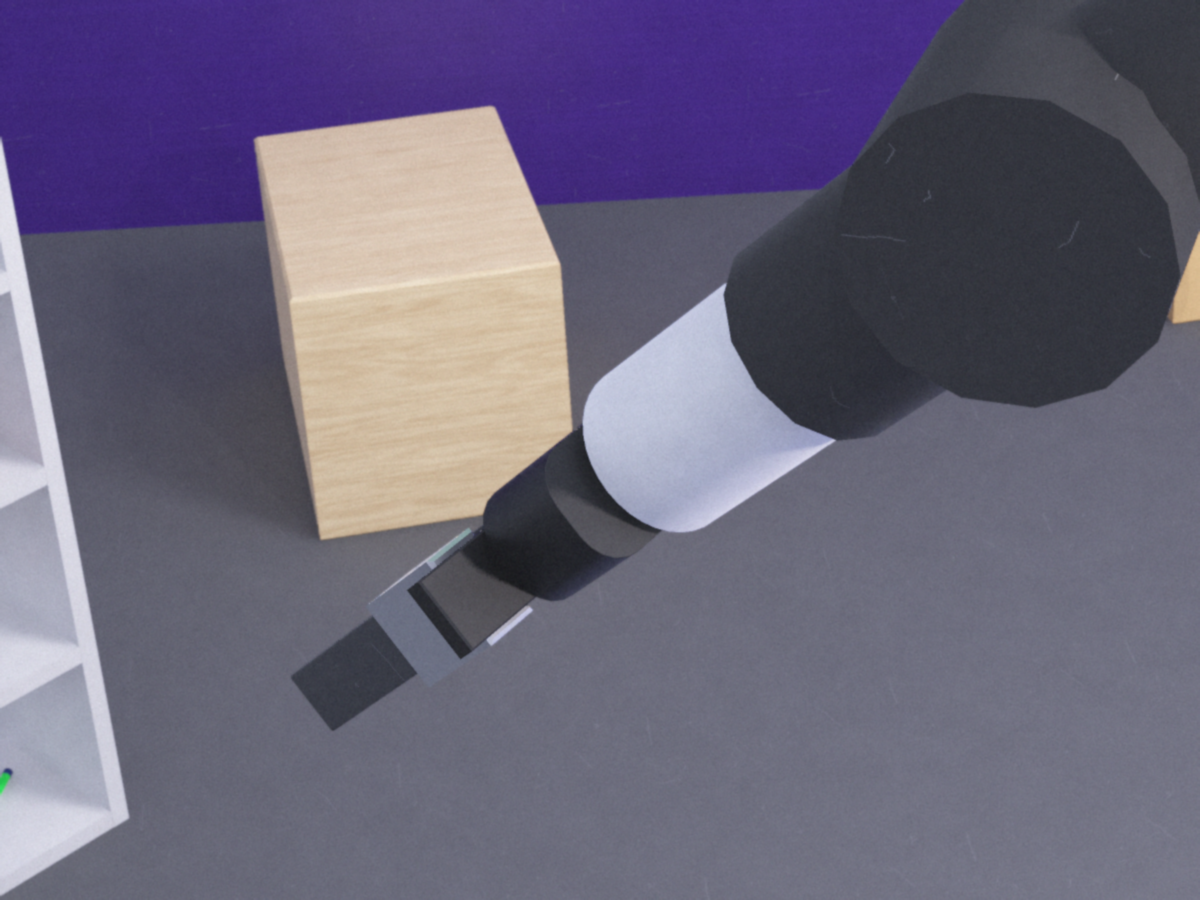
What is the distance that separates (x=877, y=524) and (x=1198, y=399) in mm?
459

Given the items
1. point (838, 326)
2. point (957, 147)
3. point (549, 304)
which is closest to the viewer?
point (957, 147)

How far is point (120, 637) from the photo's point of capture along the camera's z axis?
2826mm

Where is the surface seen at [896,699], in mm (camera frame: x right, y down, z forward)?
(295, 248, 2656)

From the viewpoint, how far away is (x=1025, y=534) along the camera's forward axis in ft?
9.502

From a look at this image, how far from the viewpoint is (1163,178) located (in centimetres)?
46.5

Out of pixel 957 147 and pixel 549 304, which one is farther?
pixel 549 304

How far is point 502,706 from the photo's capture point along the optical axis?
8.804 feet

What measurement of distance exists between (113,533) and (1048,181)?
2616 mm

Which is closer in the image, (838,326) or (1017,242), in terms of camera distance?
(1017,242)

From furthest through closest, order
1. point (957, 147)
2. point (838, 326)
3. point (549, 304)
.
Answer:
point (549, 304)
point (838, 326)
point (957, 147)

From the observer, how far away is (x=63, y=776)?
8.495ft

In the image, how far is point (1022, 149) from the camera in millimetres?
466

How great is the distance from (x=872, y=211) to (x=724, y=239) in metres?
3.070

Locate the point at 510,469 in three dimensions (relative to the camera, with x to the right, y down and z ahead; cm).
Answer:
(-9.9, 2.2, 296.3)

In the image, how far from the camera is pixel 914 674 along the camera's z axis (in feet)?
8.826

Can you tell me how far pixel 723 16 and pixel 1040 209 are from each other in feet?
10.165

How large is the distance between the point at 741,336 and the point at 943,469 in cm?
250.8

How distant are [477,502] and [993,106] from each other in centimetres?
252.4

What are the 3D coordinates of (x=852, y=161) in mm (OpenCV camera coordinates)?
(343, -392, 3633)

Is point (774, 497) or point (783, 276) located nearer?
point (783, 276)

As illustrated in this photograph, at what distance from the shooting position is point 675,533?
2.937m

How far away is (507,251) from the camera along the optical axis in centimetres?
287.3
